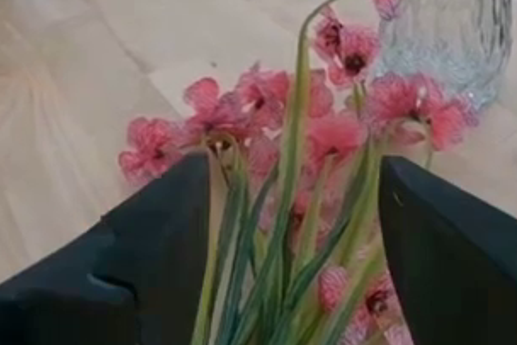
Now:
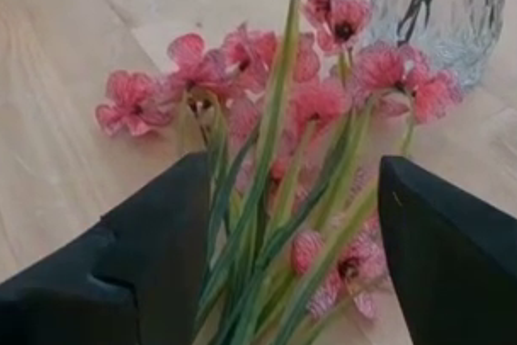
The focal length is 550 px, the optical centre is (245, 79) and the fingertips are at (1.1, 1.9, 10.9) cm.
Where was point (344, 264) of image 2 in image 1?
[371, 298]
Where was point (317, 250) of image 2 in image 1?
[343, 286]
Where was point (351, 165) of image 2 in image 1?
[372, 197]
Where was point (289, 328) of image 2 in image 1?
out of view
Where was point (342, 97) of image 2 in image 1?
[358, 129]
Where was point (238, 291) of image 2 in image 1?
[268, 333]
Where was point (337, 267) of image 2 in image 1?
[365, 302]
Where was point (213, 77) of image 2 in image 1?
[230, 118]
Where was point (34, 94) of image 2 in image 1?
[59, 145]
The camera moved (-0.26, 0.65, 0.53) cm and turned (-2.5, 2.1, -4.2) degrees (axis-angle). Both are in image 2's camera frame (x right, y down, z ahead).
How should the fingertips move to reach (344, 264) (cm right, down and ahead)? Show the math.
In image 1: (371, 298)
Lens distortion: small
Corrected for the turn = (371, 298) rotated by (2.5, -2.1, 4.2) degrees = (333, 277)
Disparity in y = 277 - 264 = 13 px
Pixels from centre = 277 - 79 = 198 px
Depth = (focal length × move down - pixels from centre × move ahead) / disparity = (550 × 0.65 - 198 × 0.53) / 13 = (357.5 - 104.94) / 13 = 252.56 / 13 = 19.4 cm
Right of the camera = (x - centre x) × depth / focal length = (344 - 245) × 19.4 / 550 = 3.5 cm
Down from the camera = (y - centre y) × depth / focal length = (264 - 79) × 19.4 / 550 = 6.5 cm
Offset = (right, down, depth) - fingertips = (3.5, 6.5, 19.4) - (1.1, 1.9, 10.9) = (2.4, 4.6, 8.5) cm
Between the fingers? no
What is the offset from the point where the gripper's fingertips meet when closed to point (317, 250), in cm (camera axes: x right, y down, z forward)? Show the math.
In image 1: (343, 286)
Lens distortion: small
Corrected for the turn = (343, 286) rotated by (2.5, -2.1, 4.2) degrees = (307, 264)
Disparity in y = 264 - 250 = 14 px
Pixels from centre = 264 - 79 = 185 px
Depth = (focal length × move down - pixels from centre × move ahead) / disparity = (550 × 0.65 - 185 × 0.53) / 14 = (357.5 - 98.05) / 14 = 259.45 / 14 = 18.5 cm
Right of the camera = (x - centre x) × depth / focal length = (317 - 245) × 18.5 / 550 = 2.4 cm
Down from the camera = (y - centre y) × depth / focal length = (250 - 79) × 18.5 / 550 = 5.8 cm
Offset = (right, down, depth) - fingertips = (2.4, 5.8, 18.5) - (1.1, 1.9, 10.9) = (1.3, 3.9, 7.6) cm
Between the fingers? no
